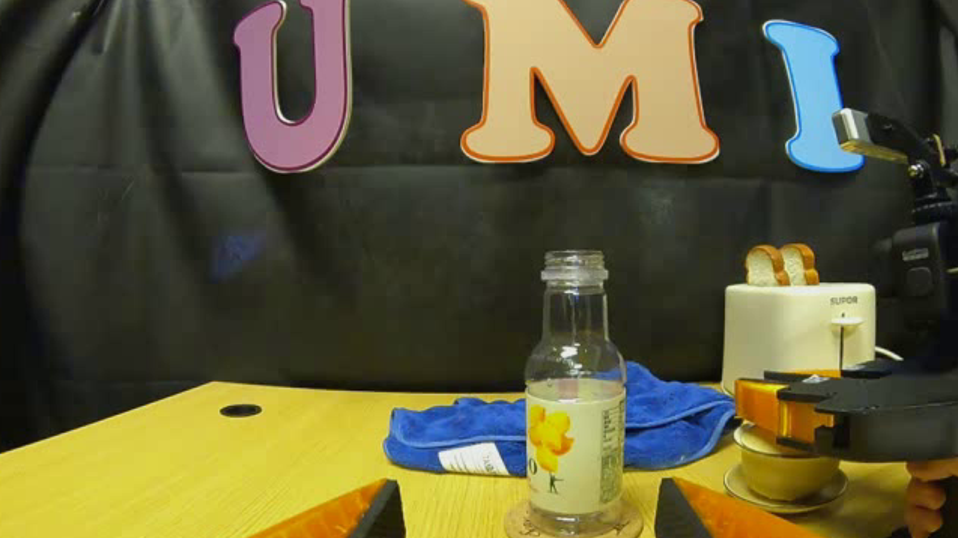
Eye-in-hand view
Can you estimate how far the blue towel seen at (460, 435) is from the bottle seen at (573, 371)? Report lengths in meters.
About 0.211 m, straight-line.

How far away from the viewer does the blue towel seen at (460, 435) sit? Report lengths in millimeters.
418 mm.

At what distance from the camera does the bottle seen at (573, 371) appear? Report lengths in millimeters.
256 mm or so.

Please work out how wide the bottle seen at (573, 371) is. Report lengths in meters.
Somewhere near 0.055 m.

